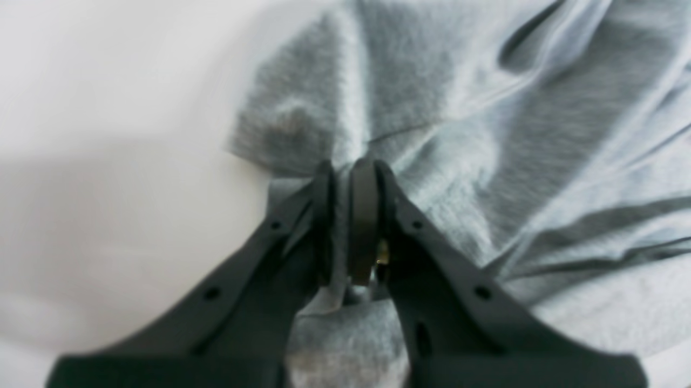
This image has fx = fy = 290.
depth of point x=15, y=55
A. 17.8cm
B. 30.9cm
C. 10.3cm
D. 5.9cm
C.
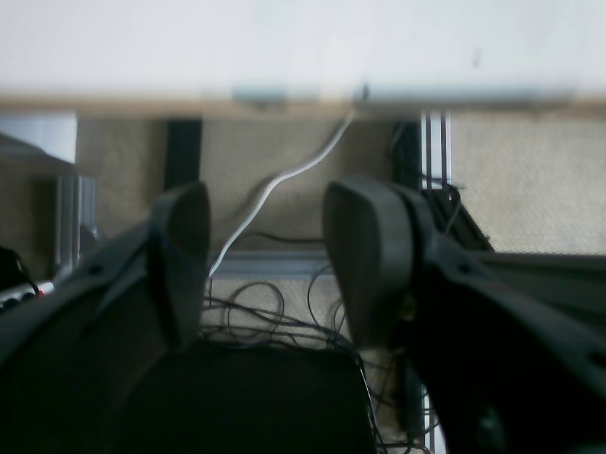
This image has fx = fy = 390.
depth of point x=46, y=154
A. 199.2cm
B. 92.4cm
B.
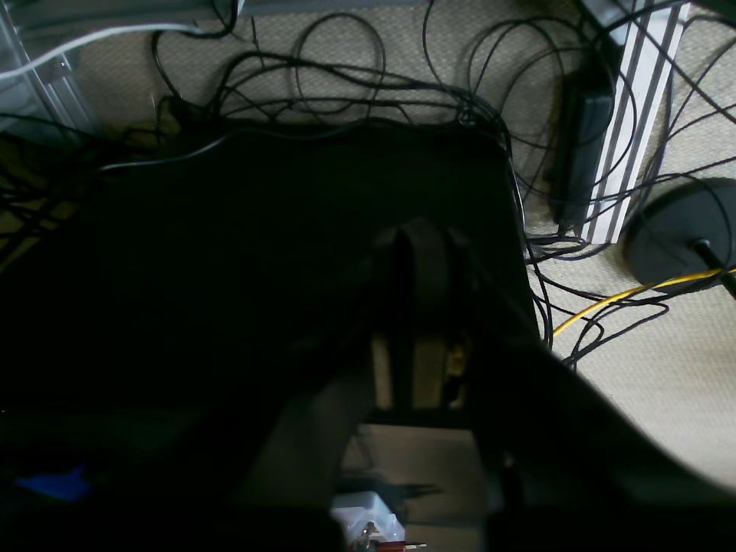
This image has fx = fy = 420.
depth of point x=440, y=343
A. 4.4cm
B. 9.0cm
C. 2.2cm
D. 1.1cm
B.
